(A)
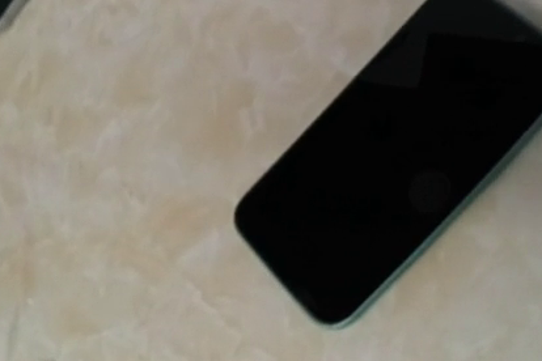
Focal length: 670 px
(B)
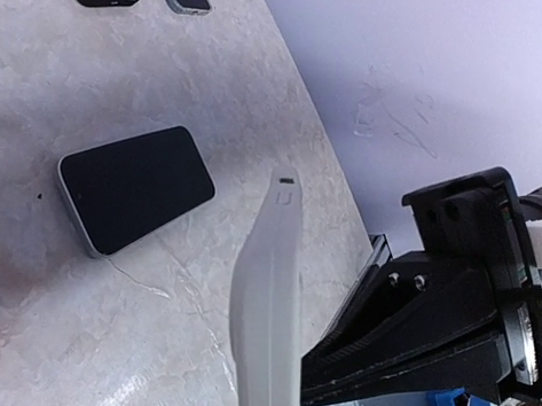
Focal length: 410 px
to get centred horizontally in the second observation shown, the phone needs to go right.
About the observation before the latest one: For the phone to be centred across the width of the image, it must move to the left.
